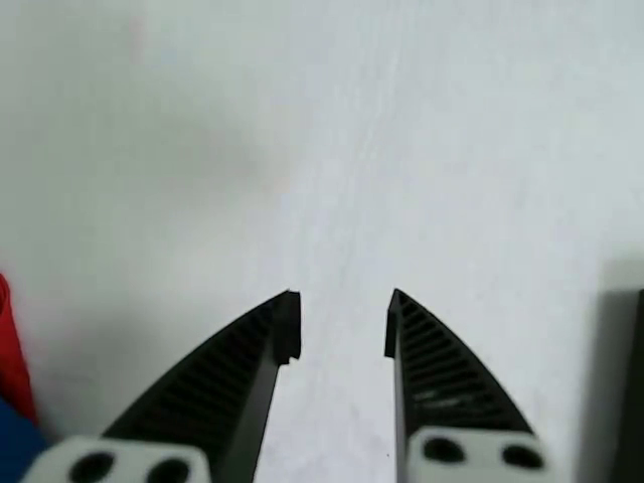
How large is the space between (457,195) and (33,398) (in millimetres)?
194

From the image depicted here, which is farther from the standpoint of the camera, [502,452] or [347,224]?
[347,224]

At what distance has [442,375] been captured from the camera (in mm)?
94

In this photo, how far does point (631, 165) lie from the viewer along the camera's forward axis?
0.182 meters

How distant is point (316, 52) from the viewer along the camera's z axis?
17.9cm

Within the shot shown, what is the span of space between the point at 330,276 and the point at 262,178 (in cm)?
4.9

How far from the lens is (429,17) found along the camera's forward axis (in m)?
0.178

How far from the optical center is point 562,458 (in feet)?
0.650

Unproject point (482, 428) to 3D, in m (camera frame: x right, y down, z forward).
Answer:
(0.030, 0.034, 0.081)

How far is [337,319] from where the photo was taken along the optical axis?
0.190 m

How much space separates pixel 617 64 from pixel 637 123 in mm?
24

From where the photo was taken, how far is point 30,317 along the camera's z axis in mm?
188

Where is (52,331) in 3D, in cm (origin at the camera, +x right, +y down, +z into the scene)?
(-10.6, 4.0, 18.9)

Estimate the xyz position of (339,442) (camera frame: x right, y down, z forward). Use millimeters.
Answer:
(12, 88, 195)

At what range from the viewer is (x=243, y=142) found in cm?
18.2

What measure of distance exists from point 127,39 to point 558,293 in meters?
0.200

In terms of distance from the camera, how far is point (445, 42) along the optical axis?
0.588 feet

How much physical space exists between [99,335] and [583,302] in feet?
0.657

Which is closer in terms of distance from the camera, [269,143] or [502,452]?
[502,452]

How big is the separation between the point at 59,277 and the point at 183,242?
52mm

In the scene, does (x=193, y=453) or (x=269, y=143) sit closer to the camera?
(x=193, y=453)
